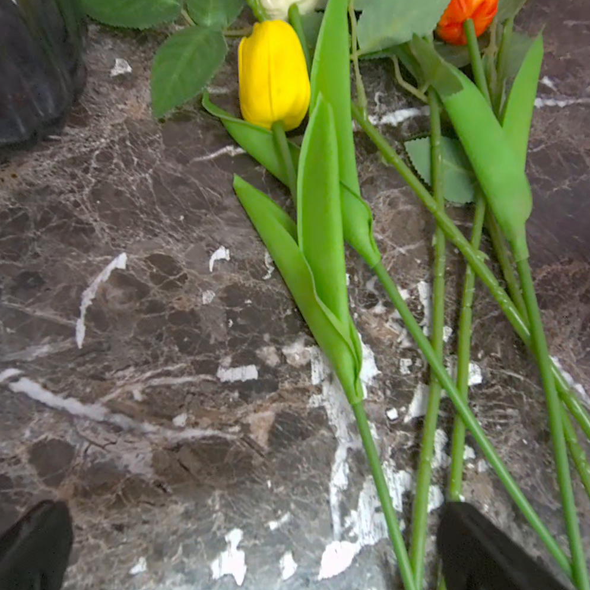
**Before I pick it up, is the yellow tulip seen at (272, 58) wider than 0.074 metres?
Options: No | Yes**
No

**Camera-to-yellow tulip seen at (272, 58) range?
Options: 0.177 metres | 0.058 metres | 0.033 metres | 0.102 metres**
0.177 metres

